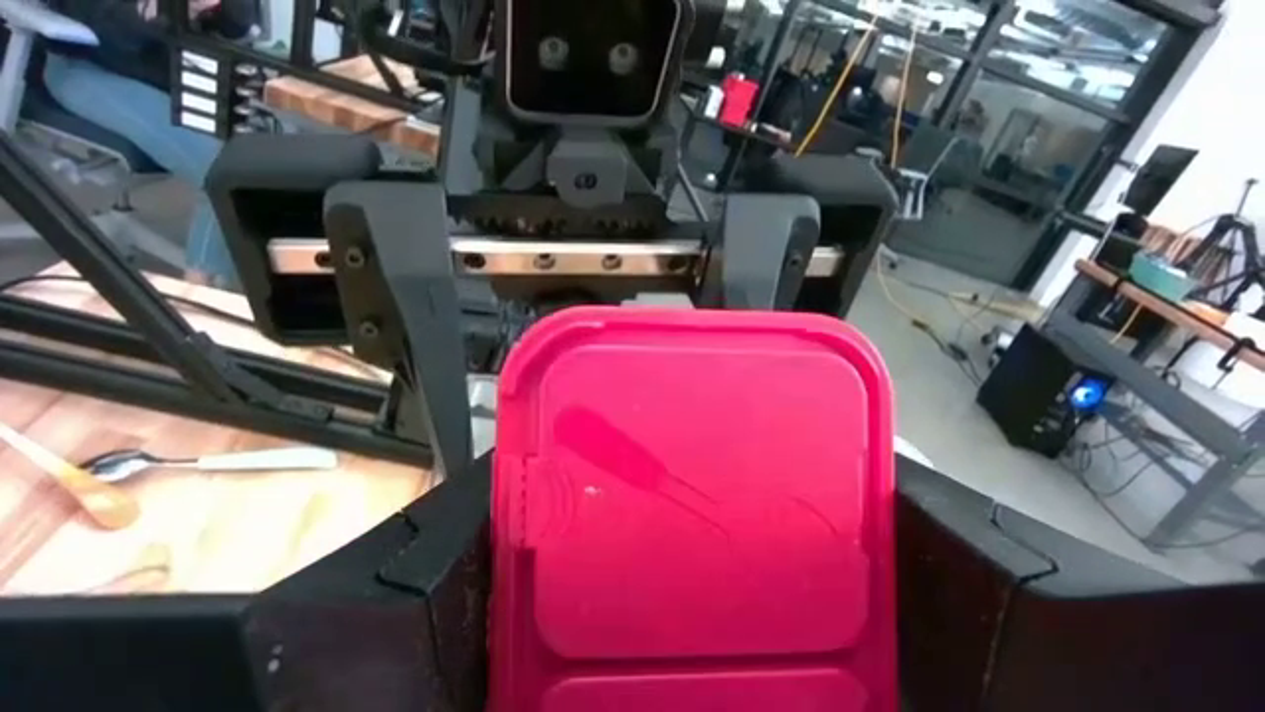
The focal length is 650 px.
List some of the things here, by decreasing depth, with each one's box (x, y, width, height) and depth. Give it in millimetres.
black monitor: [1125, 144, 73, 72], 3297 mm
black computer tower: [976, 324, 135, 135], 3047 mm
black tripod: [1164, 178, 101, 194], 2999 mm
spoon with white handle: [81, 447, 257, 36], 415 mm
wooden spoon: [0, 423, 140, 107], 385 mm

